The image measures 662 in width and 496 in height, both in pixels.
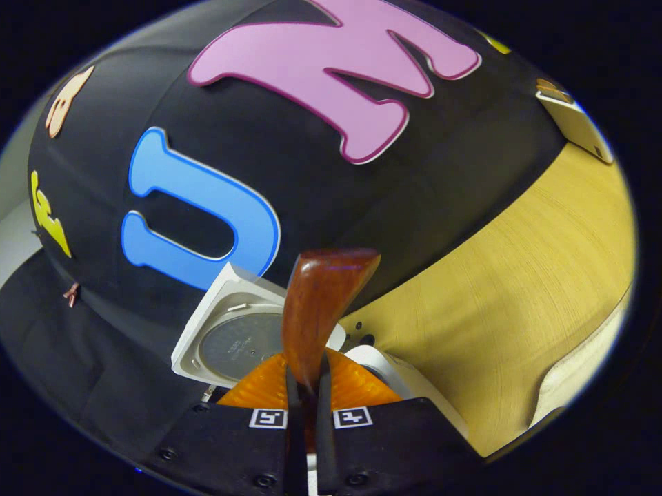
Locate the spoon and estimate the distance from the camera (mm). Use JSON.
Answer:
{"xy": [316, 303], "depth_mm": 84}

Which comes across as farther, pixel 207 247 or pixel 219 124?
pixel 207 247

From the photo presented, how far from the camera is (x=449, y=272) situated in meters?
0.467

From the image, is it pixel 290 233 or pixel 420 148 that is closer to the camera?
pixel 420 148

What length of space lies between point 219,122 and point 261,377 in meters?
0.300

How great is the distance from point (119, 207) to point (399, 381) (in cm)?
52.2

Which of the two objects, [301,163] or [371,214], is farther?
[371,214]

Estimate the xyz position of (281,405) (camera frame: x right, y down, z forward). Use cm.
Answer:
(-1.8, 7.7, 7.0)

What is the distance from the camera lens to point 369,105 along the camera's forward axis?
0.220 metres

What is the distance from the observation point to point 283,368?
10.6 cm

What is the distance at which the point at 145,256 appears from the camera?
1.044ft

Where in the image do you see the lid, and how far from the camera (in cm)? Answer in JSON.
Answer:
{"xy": [234, 340], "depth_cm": 25.2}

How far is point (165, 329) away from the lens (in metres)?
0.497

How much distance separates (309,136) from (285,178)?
72mm

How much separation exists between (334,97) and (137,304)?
693mm

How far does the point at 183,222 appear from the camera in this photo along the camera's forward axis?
0.291 meters

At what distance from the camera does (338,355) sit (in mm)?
122

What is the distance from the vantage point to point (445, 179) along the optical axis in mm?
318

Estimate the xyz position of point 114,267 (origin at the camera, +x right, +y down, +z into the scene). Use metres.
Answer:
(-0.497, 0.047, 0.323)

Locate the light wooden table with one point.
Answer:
[520,289]
